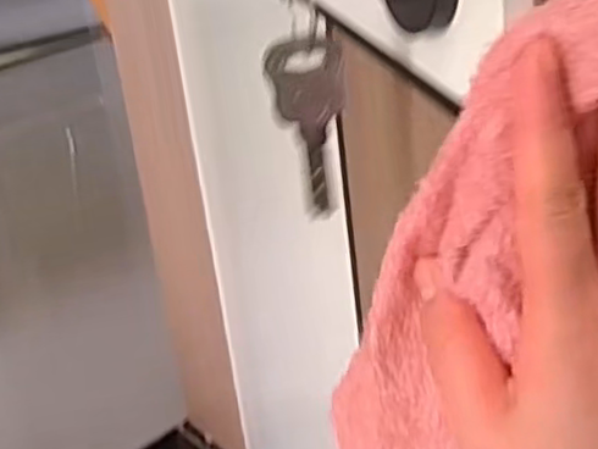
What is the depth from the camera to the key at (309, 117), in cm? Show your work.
Opposite edges: (283, 39), (331, 213)
Real size across the line of sight: about 5.9 cm
Size in the image = sqrt((331 - 283)^2 + (213 - 39)^2) = 180 px
Focal length: about 850 px
Depth = focal length * real size / size in the image = 850 * 5.9 / 180 = 27.9 cm
